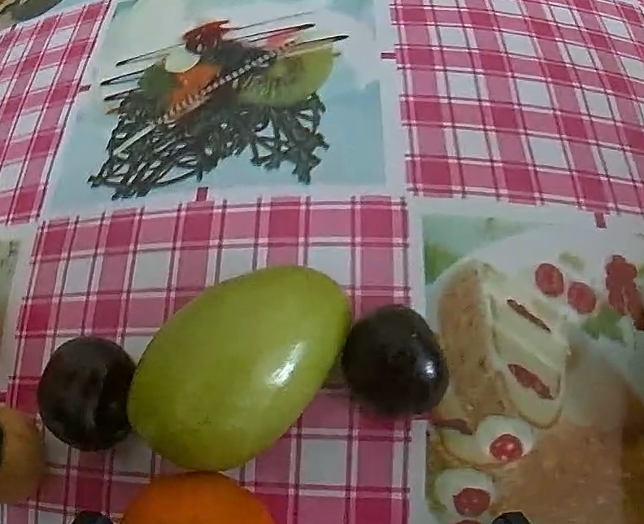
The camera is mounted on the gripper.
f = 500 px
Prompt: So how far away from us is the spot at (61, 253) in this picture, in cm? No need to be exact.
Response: Approx. 15 centimetres.

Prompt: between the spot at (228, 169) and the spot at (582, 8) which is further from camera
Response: The spot at (582, 8).

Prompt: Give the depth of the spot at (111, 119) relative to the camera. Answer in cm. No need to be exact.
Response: Approx. 17 centimetres.

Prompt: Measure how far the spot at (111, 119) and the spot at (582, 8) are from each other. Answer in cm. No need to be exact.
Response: Approx. 20 centimetres.

